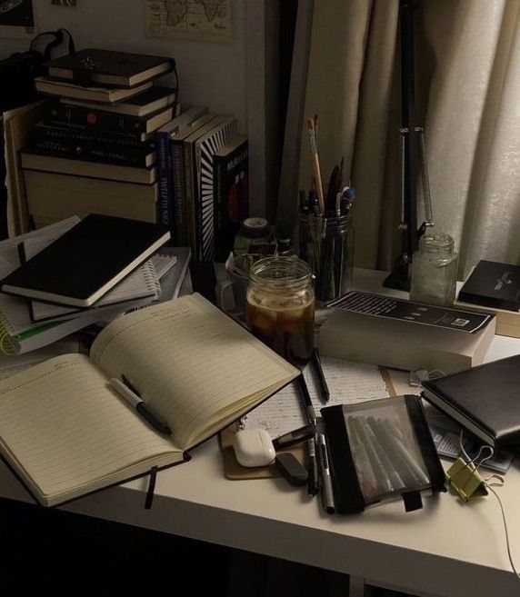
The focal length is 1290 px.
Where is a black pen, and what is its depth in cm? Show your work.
Pixel: (313, 439)
Opposite edges: (302, 373), (315, 494)
Size in pixels = sqrt((315 - 302)^2 + (494 - 373)^2) = 122 px
Actual size: about 13.4 cm
Depth = focal length * actual size / size in pixels = 1290 * 13.4 / 122 = 141.7 cm
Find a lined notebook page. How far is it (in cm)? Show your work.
Pixel: (191, 363)
Opposite edges: (98, 336), (282, 385)
Size in pixels = sqrt((282 - 98)^2 + (385 - 336)^2) = 190 px
Actual size: about 21.9 cm
Depth = focal length * actual size / size in pixels = 1290 * 21.9 / 190 = 148.7 cm
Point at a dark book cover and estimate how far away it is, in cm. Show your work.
Pixel: (101, 120)
Opposite edges: (44, 115), (170, 117)
Size in pixels = sqrt((170 - 44)^2 + (117 - 115)^2) = 126 px
Actual size: about 17.3 cm
Depth = focal length * actual size / size in pixels = 1290 * 17.3 / 126 = 177.1 cm
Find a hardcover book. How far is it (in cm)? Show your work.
Pixel: (87, 168)
Opposite edges: (22, 159), (156, 177)
Size in pixels = sqrt((156 - 22)^2 + (177 - 159)^2) = 135 px
Actual size: about 18.8 cm
Depth = focal length * actual size / size in pixels = 1290 * 18.8 / 135 = 179.6 cm
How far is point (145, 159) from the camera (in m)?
1.751
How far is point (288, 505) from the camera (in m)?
1.356
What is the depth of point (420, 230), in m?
1.701
